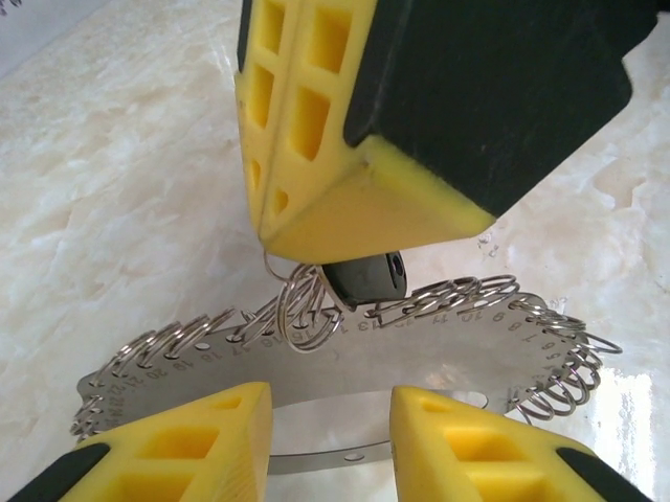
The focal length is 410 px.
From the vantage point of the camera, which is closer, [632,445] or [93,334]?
[632,445]

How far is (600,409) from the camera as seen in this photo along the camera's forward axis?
0.190 m

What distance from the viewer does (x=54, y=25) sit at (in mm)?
542

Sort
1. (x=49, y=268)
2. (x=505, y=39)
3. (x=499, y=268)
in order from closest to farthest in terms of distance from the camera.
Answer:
1. (x=505, y=39)
2. (x=499, y=268)
3. (x=49, y=268)

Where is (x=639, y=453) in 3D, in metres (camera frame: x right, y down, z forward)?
(0.136, 0.087, 0.178)

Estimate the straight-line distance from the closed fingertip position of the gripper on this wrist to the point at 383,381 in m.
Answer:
0.042

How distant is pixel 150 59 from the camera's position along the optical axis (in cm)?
45.6

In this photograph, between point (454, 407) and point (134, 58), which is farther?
point (134, 58)

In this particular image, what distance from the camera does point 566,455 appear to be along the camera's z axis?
0.062 metres

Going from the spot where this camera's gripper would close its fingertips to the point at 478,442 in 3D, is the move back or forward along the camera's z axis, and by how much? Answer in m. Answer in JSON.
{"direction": "back", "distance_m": 0.021}

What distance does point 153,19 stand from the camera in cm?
51.7

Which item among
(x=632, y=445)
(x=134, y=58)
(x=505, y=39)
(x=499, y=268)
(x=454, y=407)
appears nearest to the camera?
(x=505, y=39)

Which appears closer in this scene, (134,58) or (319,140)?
(319,140)

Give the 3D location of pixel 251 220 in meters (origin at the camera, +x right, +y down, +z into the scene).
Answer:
(-0.015, -0.007, 0.083)

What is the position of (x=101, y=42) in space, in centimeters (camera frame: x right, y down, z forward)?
(-27.8, -26.0, 49.9)

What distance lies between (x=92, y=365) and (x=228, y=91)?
0.895 ft

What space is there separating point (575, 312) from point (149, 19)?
573 millimetres

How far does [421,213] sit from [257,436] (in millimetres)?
54

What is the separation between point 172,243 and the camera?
289mm

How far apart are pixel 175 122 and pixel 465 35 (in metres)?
0.375

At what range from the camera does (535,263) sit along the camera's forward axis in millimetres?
240

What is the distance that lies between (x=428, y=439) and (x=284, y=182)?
0.159ft

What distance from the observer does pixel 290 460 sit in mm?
192

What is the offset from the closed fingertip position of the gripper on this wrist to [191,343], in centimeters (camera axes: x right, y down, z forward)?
(-3.9, -0.9, 2.2)

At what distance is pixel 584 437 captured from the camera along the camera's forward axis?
184mm

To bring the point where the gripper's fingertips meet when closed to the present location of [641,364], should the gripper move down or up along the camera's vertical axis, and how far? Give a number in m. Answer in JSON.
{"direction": "down", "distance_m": 0.020}

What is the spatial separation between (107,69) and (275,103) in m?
0.485
